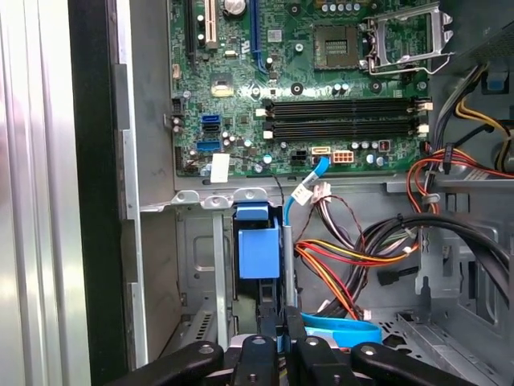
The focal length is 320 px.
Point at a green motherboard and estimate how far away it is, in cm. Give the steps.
Pixel: (274, 88)
Endpoints: (171, 88), (427, 88)
Apparent size = 427 - 171 = 256 px
Actual size ~ 24.2 cm
Depth = focal length * actual size / apparent size = 320 * 24.2 / 256 = 30.2 cm
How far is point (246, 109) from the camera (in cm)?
30.1
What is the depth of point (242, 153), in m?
0.303
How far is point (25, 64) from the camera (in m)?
0.321
